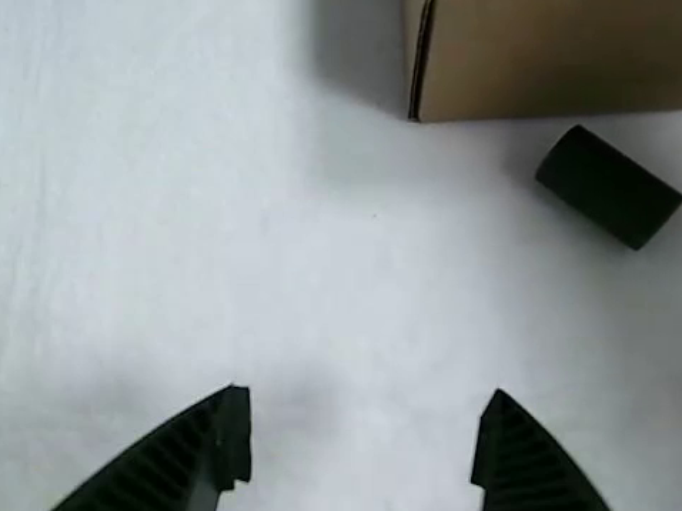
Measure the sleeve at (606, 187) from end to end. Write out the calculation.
Actual span ≈ 3.6 cm
Opposite edges: (551, 149), (663, 226)
Span in pixels = √((663 - 551)² + (226 - 149)²) = 136 px
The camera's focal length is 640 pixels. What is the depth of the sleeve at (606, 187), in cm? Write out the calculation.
Depth = focal length · actual span / span in pixels = 640 · 3.6 / 136 = 16.9 cm
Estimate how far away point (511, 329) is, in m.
0.179
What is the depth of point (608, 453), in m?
0.166
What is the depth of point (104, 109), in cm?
21.8
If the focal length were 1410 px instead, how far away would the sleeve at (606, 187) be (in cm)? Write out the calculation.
Depth = focal length · actual span / span in pixels = 1410 · 3.6 / 136 = 37.3 cm
